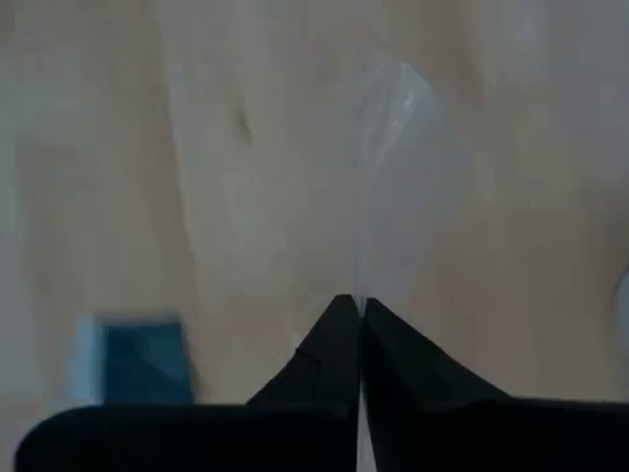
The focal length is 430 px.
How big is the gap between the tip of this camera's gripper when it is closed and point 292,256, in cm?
12.9

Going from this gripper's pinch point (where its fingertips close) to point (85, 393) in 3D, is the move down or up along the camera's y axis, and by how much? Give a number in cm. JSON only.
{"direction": "down", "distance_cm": 6.5}

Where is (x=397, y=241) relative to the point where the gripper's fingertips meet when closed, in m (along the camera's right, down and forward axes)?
(0.036, -0.015, 0.130)

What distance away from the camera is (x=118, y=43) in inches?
9.78

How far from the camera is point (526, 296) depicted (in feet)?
0.78

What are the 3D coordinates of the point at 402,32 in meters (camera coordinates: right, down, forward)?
(0.054, -0.123, 0.255)

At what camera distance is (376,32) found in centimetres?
25.4

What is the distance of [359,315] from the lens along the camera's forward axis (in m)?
0.09

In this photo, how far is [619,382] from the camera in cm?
23.2

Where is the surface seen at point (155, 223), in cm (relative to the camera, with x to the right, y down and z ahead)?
(-8.9, -0.7, 23.6)

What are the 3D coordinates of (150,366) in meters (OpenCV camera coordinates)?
(-0.087, 0.069, 0.224)

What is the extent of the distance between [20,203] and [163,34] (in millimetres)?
127

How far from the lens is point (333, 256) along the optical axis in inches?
9.30

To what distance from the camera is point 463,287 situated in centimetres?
23.7

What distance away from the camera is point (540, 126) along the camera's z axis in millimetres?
251

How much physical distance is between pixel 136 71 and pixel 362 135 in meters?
0.14

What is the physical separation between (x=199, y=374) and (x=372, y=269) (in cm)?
10.9

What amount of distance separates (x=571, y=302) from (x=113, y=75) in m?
0.29

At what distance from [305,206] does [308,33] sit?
0.347 ft

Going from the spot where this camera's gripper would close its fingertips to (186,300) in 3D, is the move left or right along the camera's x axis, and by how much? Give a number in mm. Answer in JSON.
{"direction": "left", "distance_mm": 81}

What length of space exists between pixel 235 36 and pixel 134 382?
20.4 centimetres

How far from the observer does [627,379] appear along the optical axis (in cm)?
23.2
